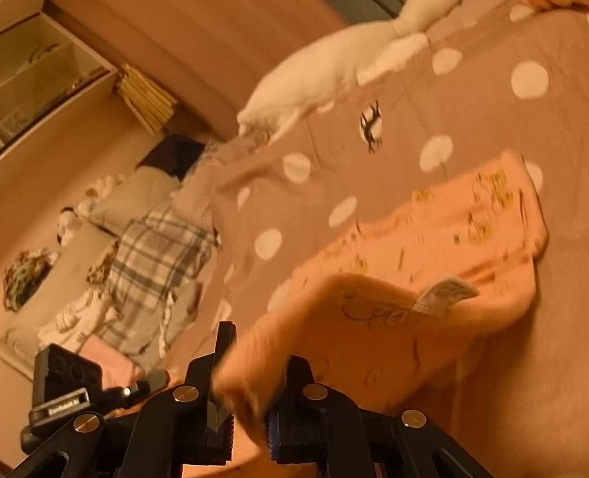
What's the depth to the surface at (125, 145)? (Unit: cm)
155.2
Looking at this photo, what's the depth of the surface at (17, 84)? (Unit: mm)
1045
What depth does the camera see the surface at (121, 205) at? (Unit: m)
1.259
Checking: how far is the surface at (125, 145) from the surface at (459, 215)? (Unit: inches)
68.0
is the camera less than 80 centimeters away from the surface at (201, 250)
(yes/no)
no
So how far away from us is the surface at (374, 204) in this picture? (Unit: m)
0.491
